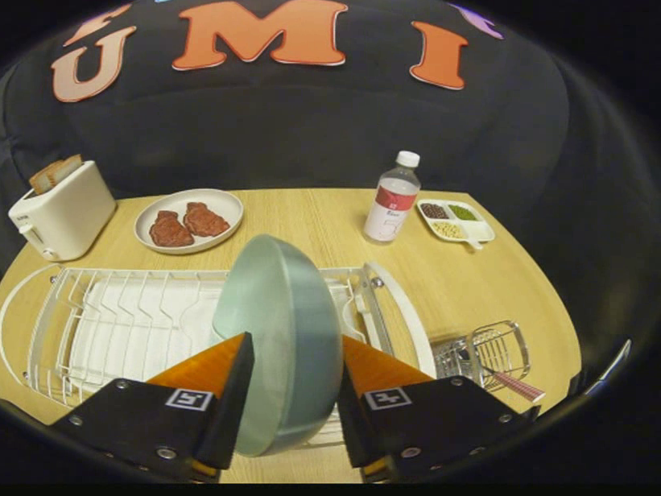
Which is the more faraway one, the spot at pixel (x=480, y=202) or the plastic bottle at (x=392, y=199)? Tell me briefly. Looks like the spot at pixel (x=480, y=202).
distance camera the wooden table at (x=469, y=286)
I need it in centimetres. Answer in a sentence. The camera is 40.2 centimetres from the wooden table at (x=469, y=286).
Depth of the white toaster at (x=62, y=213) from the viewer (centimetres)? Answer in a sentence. Its depth is about 25.3 centimetres.
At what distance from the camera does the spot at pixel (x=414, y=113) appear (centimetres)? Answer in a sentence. It's about 52.0 centimetres away.
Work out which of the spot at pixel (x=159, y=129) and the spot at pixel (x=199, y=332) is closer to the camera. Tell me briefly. Should be the spot at pixel (x=199, y=332).
